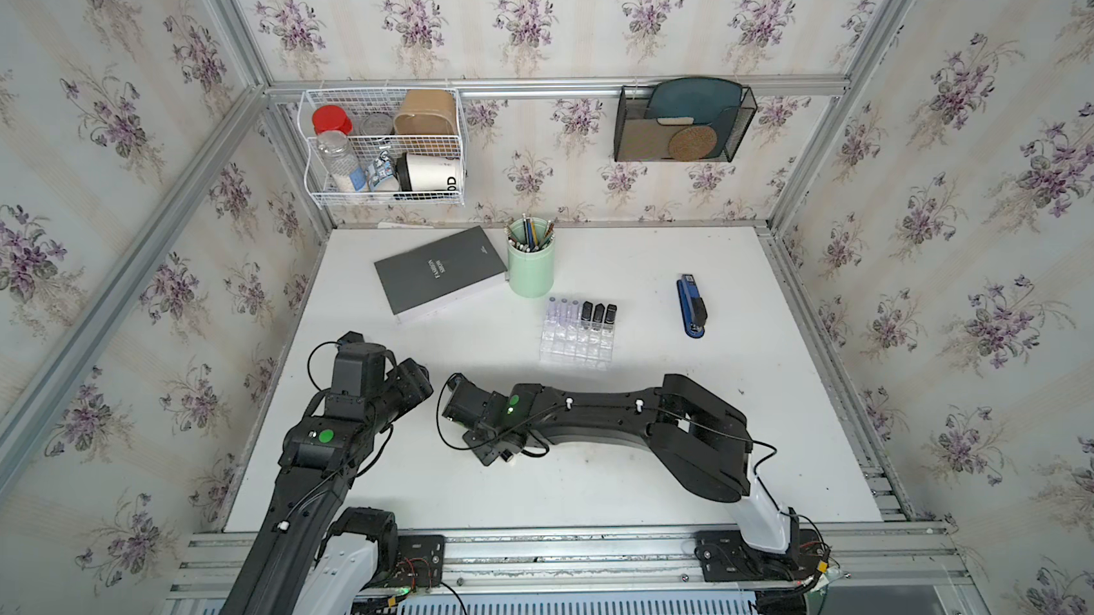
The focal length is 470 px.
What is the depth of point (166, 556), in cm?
72.6
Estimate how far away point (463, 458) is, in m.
0.879
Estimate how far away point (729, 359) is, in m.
0.994
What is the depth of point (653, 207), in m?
1.244
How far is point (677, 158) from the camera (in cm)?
102.8
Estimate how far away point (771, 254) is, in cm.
119.9
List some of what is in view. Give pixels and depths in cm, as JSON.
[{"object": "red lidded jar", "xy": [327, 118], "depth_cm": 93.3}, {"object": "mint green pen cup", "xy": [530, 248], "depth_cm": 95.2}, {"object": "aluminium front rail", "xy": [637, 558], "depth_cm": 76.1}, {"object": "white cylindrical speaker", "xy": [415, 173], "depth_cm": 95.2}, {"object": "dark grey notebook", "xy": [410, 278], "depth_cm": 107.3}, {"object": "pens in cup", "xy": [528, 241], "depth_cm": 104.4}]
